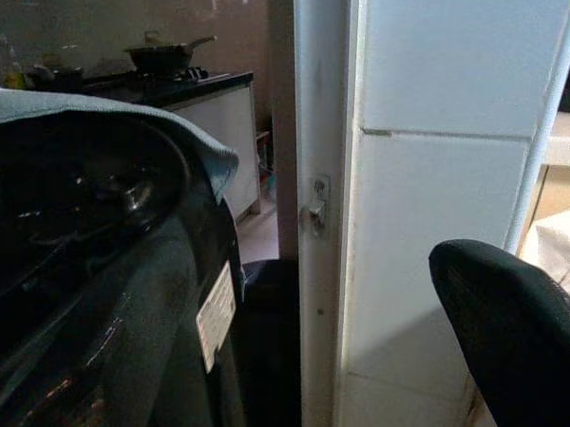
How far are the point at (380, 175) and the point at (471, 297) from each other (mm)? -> about 246 millimeters
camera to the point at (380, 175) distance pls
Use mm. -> about 320 millimeters
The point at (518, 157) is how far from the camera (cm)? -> about 28.1 centimeters
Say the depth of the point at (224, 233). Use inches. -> about 11.6 inches
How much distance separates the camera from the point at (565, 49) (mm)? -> about 245 millimeters
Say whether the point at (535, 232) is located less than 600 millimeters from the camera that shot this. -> yes
